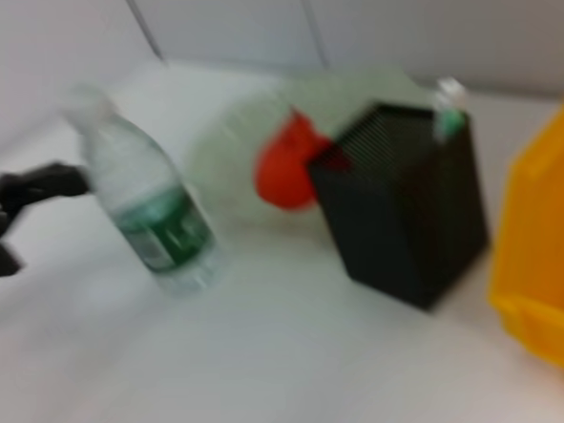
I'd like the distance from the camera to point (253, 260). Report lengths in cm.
47.6 centimetres, roughly.
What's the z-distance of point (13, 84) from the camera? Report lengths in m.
0.877 metres, roughly.
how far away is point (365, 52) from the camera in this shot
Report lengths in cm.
About 63.2 centimetres from the camera.
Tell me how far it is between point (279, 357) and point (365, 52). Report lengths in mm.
Approximately 378 millimetres.
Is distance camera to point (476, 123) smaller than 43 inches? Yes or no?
Yes.
